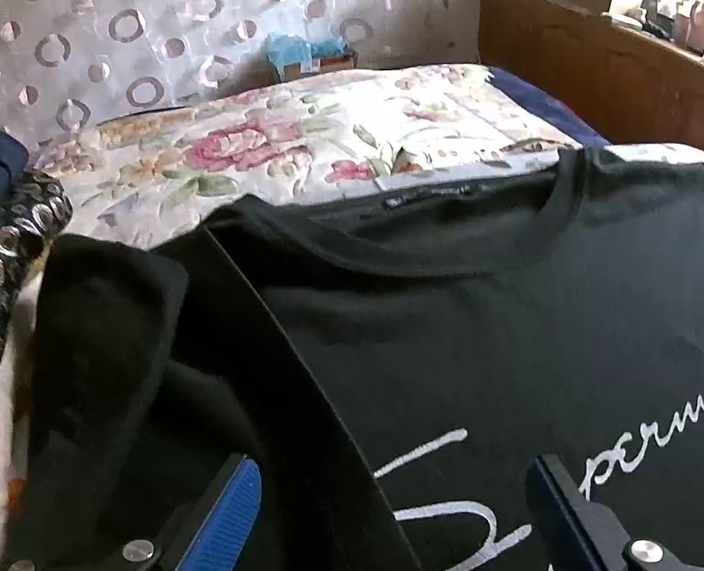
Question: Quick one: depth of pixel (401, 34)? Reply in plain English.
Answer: From the lens, pixel (401, 34) is about 1.7 metres away.

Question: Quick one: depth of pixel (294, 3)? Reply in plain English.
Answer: From the lens, pixel (294, 3) is about 1.5 metres away.

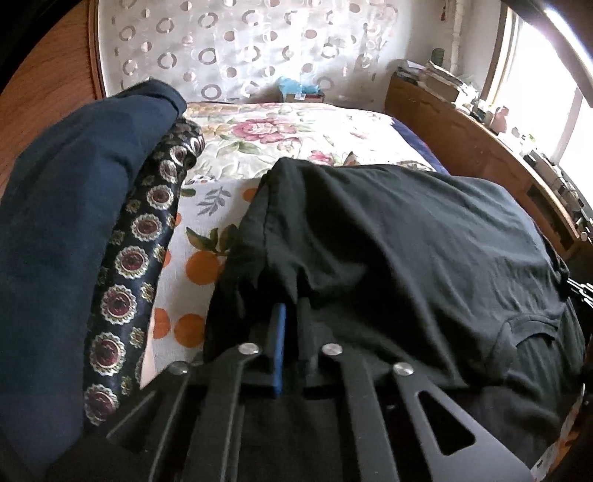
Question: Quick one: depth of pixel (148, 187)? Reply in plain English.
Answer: From the lens, pixel (148, 187) is about 0.1 metres away.

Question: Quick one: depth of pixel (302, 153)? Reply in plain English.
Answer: From the lens, pixel (302, 153) is about 0.7 metres away.

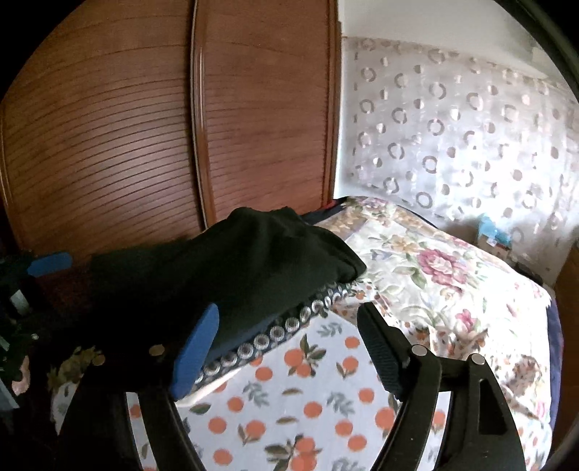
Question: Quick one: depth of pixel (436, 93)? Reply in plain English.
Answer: From the lens, pixel (436, 93) is about 1.0 metres away.

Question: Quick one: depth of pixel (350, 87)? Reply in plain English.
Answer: From the lens, pixel (350, 87) is about 1.4 metres away.

